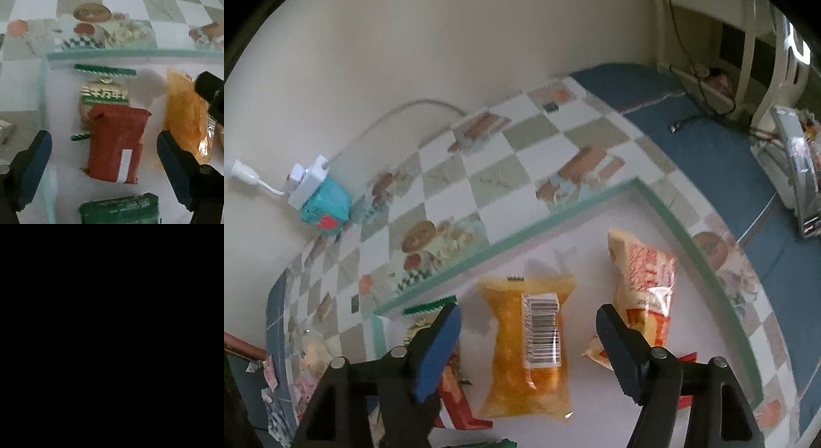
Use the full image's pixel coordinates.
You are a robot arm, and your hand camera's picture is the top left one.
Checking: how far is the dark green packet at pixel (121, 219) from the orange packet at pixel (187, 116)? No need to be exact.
0.11m
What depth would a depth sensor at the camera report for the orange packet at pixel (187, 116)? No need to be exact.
0.16m
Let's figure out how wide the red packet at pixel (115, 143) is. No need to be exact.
0.04m
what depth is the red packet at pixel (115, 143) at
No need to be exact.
0.14m
